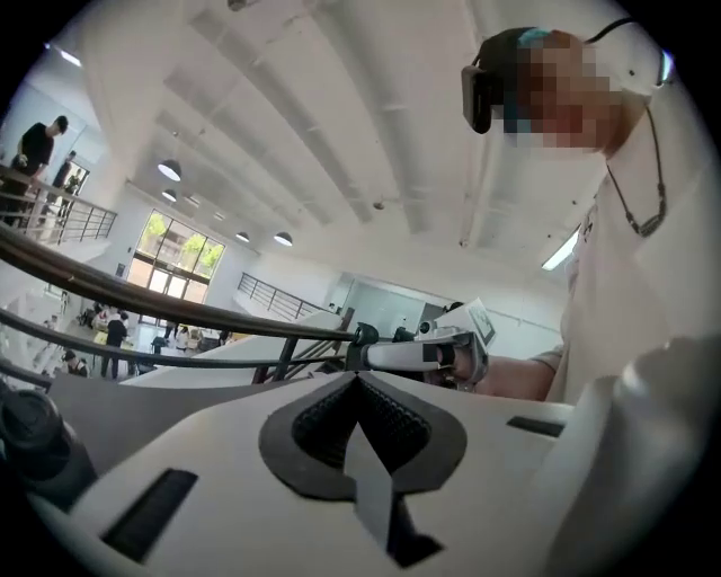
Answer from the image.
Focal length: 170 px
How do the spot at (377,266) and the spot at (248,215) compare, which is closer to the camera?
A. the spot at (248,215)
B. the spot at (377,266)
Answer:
B. the spot at (377,266)
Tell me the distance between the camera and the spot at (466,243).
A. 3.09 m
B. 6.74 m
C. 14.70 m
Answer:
A. 3.09 m
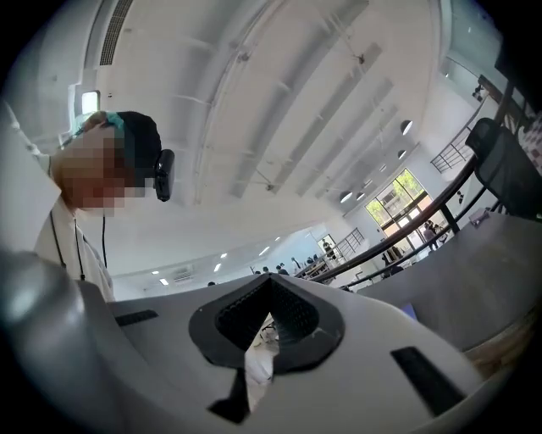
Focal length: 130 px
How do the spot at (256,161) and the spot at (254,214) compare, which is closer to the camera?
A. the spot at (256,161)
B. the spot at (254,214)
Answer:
A. the spot at (256,161)
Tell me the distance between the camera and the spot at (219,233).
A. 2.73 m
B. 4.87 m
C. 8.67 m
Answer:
A. 2.73 m
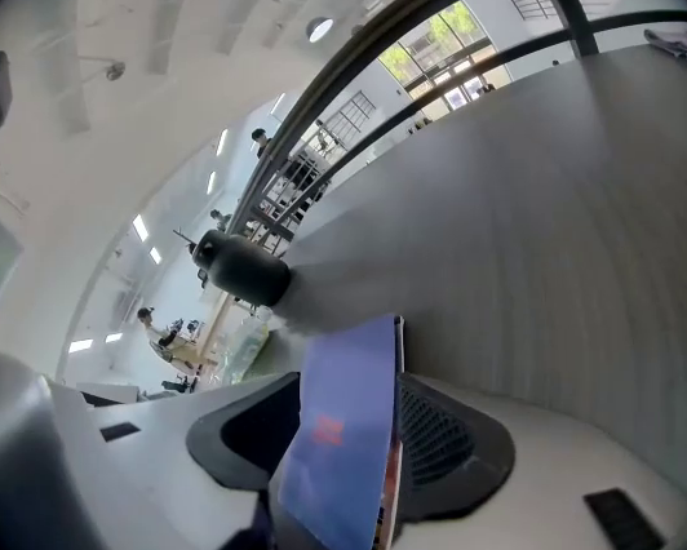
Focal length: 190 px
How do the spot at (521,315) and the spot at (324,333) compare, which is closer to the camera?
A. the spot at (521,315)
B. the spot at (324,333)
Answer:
A. the spot at (521,315)
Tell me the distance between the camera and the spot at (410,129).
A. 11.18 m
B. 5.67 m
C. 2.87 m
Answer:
B. 5.67 m
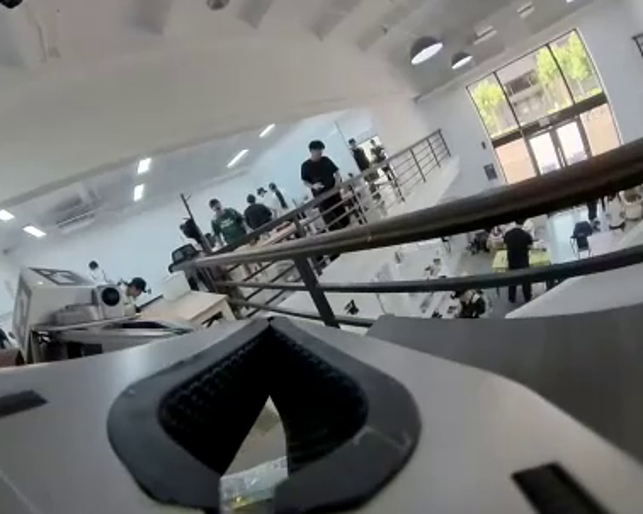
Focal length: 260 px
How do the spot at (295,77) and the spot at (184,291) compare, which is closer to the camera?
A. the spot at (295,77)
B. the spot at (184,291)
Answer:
B. the spot at (184,291)
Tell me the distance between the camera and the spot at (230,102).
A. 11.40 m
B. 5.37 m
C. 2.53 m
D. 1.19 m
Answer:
C. 2.53 m
